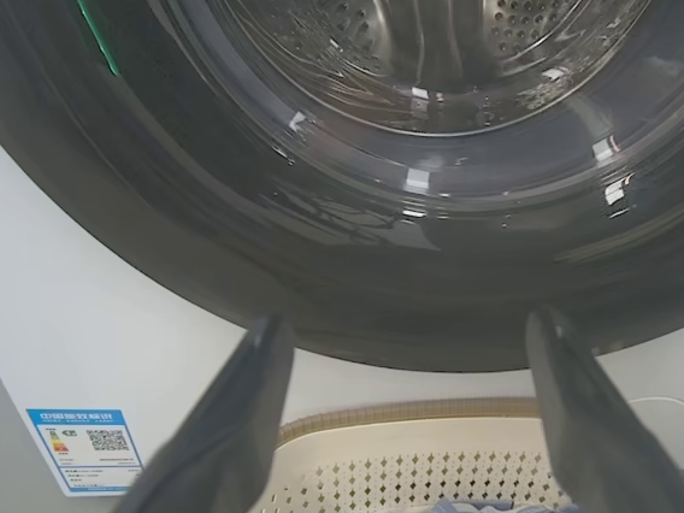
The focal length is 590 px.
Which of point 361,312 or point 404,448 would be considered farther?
point 404,448

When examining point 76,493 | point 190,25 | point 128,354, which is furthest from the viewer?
point 76,493

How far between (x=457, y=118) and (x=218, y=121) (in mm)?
136

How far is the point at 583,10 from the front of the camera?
12.12 inches

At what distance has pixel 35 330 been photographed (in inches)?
15.93

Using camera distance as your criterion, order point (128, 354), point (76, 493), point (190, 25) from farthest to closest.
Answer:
1. point (76, 493)
2. point (128, 354)
3. point (190, 25)

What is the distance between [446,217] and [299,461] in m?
0.22

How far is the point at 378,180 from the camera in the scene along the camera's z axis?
33.9cm

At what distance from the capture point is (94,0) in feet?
0.87

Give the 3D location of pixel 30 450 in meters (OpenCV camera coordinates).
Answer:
(-0.277, 0.174, 0.577)

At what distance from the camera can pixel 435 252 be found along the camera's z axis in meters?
0.33

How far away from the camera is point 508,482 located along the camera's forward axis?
0.47 metres

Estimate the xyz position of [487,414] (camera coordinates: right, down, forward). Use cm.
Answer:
(10.8, 11.8, 43.6)

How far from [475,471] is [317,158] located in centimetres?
28.7

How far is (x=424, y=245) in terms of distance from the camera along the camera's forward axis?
0.33 metres

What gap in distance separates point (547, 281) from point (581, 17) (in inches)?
5.91

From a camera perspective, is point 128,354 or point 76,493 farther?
point 76,493

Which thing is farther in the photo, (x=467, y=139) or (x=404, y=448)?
(x=404, y=448)

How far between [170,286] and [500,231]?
0.607 ft

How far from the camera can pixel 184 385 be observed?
43.6 cm

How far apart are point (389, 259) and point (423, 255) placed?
0.02 m

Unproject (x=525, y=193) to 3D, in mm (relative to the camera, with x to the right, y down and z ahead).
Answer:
(105, -36, 329)

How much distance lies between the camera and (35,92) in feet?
0.90
